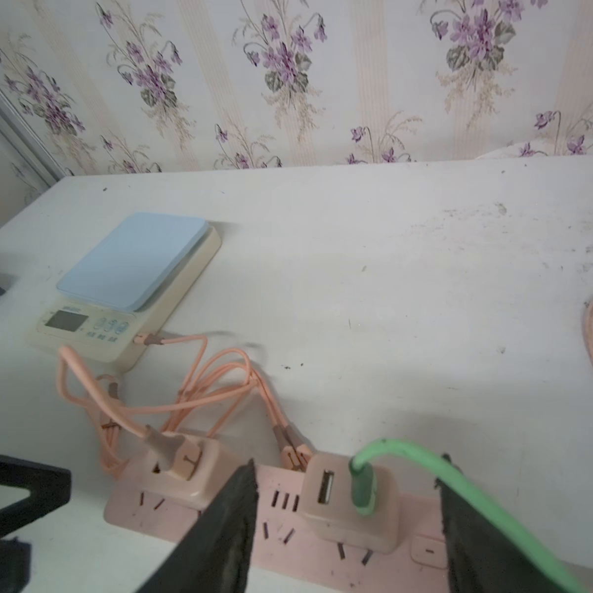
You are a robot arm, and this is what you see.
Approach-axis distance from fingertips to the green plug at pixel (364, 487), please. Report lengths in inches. 0.8 inches
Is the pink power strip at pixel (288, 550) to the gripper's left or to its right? left
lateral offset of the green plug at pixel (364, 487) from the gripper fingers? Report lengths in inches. right: 0.3 inches
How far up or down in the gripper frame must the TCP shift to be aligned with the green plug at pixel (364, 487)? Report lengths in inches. down: 1.1 inches
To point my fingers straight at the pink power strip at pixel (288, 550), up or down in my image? down
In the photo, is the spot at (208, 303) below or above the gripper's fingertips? above
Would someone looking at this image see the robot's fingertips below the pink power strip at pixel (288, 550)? no
